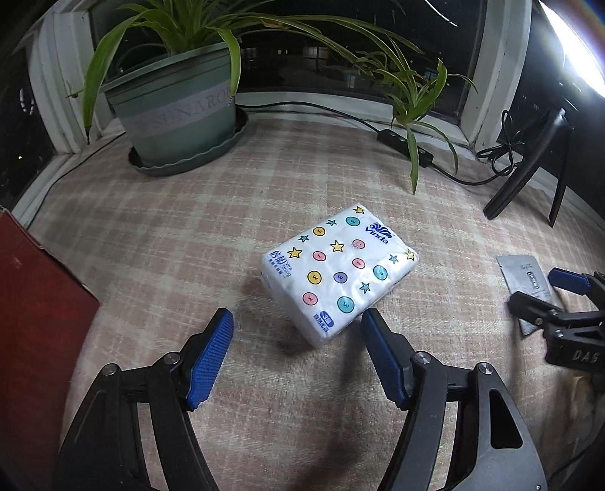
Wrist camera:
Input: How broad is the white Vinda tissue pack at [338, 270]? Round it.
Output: About 5 centimetres across.
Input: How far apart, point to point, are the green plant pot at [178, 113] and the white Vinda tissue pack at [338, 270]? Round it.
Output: I get 18 centimetres.
